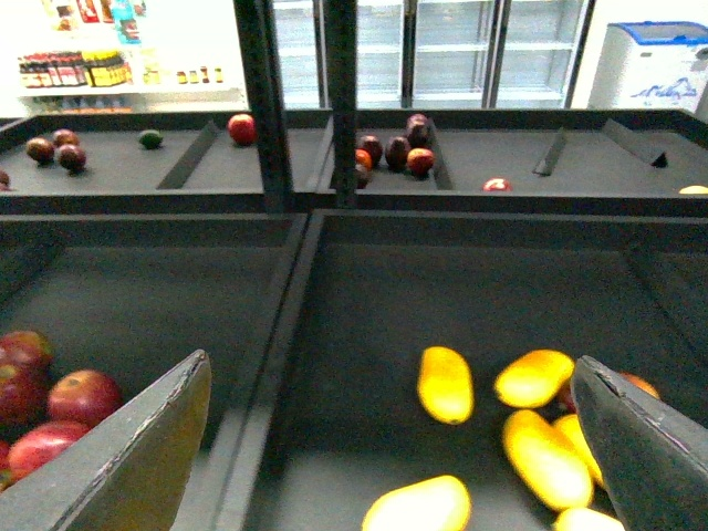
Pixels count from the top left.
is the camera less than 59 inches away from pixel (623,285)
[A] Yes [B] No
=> [A] Yes
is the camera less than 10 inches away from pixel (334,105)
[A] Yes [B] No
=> [B] No
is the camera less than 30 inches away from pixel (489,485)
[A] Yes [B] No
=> [A] Yes
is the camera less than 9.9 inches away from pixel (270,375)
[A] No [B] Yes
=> [A] No
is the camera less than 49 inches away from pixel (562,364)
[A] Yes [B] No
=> [A] Yes
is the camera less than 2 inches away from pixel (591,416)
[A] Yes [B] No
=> [B] No
